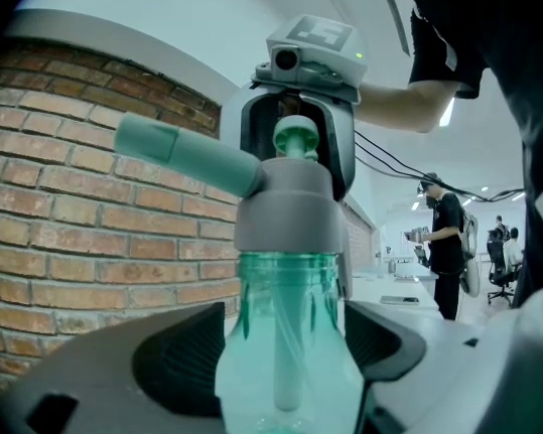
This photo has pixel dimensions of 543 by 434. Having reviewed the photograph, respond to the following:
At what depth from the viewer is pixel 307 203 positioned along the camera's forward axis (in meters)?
0.065

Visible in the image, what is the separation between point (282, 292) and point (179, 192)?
413 millimetres

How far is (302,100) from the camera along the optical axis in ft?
0.375

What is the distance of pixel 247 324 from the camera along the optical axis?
0.060m

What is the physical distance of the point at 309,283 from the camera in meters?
0.060

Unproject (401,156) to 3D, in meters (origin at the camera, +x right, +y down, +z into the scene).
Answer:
(2.404, -1.202, 2.206)

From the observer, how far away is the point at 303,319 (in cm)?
5.7

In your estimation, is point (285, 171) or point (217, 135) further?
point (217, 135)

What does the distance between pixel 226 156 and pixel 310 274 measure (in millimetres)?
61

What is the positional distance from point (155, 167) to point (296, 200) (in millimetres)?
422

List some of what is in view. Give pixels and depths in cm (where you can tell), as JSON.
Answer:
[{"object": "pale green nozzle", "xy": [172, 152], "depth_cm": 5.3}, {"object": "translucent green spray bottle", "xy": [288, 375]}]

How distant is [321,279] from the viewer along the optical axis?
6.2 centimetres

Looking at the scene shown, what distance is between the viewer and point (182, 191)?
38.4 cm

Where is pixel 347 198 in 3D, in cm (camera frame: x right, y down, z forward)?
(66.4, -16.9, 125.0)

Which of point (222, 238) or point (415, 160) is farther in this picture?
point (415, 160)

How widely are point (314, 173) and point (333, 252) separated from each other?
1.53 inches

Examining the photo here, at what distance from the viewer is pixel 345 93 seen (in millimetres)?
115

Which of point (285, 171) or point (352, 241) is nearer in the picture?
point (285, 171)
